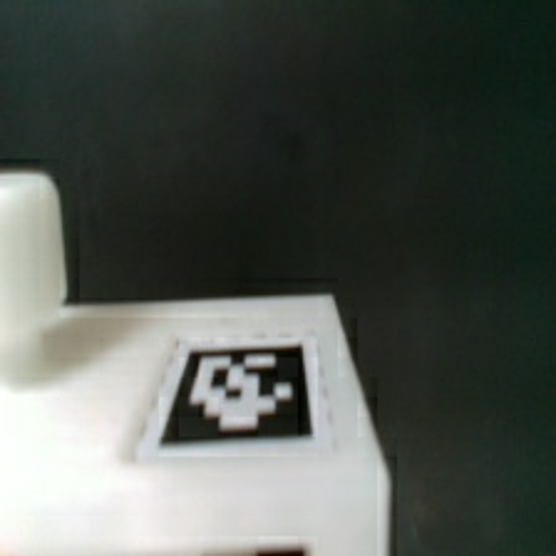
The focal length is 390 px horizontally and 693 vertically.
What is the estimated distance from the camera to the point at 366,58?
0.405 ft

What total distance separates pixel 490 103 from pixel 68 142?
5.37 inches

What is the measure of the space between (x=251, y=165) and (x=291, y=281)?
0.085 ft

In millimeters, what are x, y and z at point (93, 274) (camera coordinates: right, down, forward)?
(-65, 0, 135)

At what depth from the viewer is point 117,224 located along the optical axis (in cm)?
13.3

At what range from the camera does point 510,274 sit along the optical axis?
5.16 inches

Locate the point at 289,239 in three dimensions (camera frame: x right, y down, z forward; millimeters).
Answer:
(2, -6, 132)

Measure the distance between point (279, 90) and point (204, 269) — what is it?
0.04m

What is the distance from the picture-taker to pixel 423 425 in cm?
13.9

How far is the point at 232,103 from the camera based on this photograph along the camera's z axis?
0.13 m

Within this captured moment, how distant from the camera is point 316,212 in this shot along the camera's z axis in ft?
0.43

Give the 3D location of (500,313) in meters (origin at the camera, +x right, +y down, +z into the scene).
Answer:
(0.074, 0.008, 0.133)

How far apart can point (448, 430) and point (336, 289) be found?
4.9 centimetres

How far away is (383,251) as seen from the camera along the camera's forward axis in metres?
0.13

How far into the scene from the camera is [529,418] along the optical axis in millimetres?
137

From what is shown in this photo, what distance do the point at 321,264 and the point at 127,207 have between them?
6.6 cm

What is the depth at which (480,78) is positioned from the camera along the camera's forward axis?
0.12m

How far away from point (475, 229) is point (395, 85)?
1.49 inches
